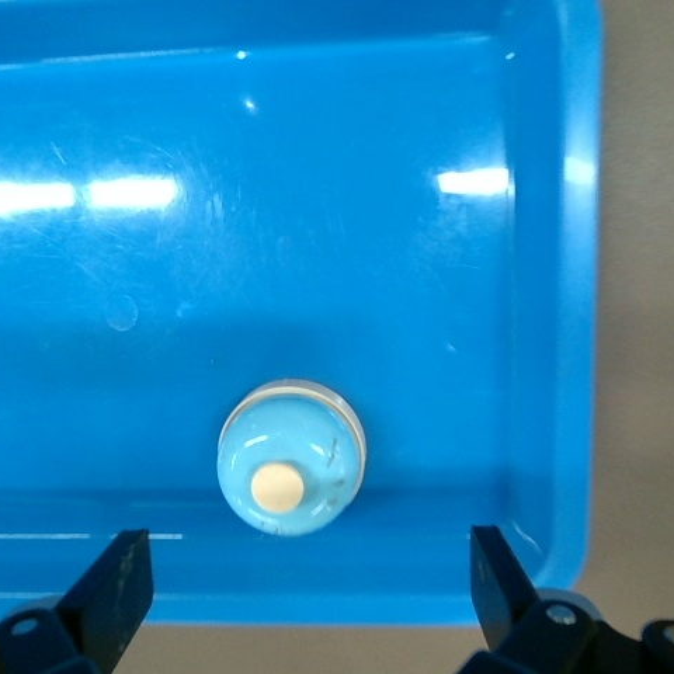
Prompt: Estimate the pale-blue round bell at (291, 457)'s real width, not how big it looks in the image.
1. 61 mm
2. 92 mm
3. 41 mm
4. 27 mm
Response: 1

